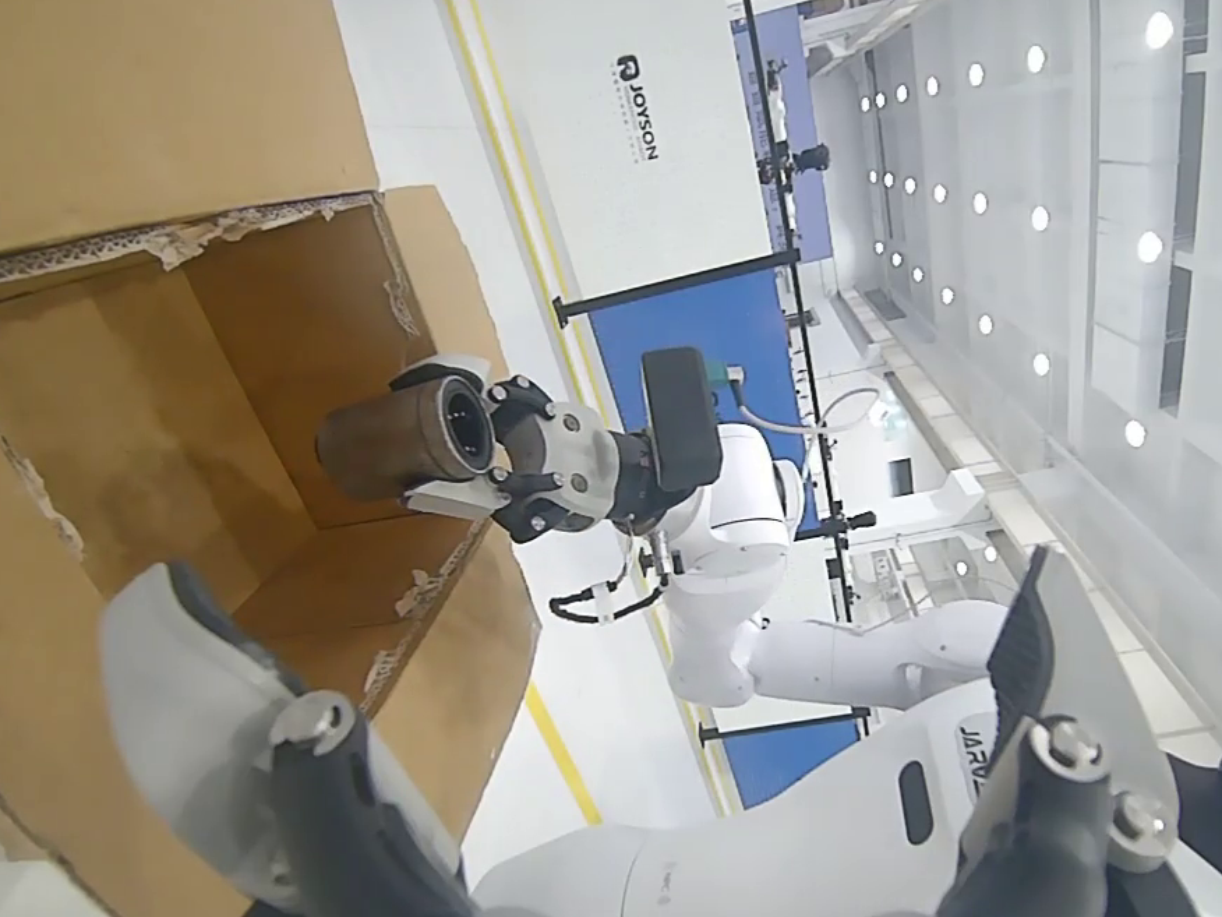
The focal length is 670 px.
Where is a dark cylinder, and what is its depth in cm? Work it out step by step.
Position in the image: (392, 443)
Opposite edges: (322, 463), (488, 420)
Apparent size = √((488 − 322)² + (463 − 420)²) = 171 px
Actual size ≈ 8.3 cm
Depth = focal length × actual size ÷ apparent size = 670 × 8.3 ÷ 171 = 32.5 cm
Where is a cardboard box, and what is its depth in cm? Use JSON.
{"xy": [144, 249], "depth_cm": 24.4}
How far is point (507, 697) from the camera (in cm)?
48.7
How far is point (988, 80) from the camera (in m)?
6.548
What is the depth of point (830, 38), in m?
7.118
